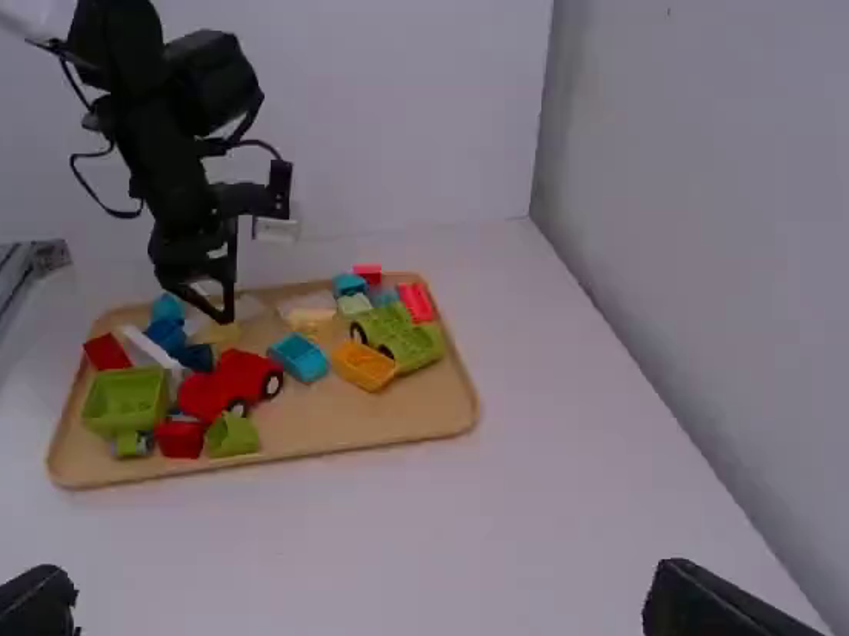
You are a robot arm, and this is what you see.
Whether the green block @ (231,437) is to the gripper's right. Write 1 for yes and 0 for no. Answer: 0
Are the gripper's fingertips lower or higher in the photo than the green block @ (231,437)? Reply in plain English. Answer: The gripper's fingertips are lower in the photo.
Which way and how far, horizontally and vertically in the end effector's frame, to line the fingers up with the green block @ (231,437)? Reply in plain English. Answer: The in-plane displacement from the gripper axis to the green block @ (231,437) amounts to 0.108 m to the left and 0.191 m down.
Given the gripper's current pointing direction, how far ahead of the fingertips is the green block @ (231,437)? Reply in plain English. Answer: Along the tool axis, the green block @ (231,437) sits beyond the tool tip by 0.357 m.
